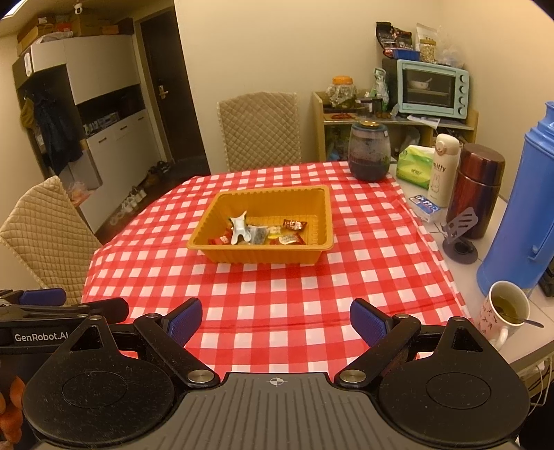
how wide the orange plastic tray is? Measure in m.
0.272m

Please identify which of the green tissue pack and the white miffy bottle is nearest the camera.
the white miffy bottle

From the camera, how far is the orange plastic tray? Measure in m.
0.614m

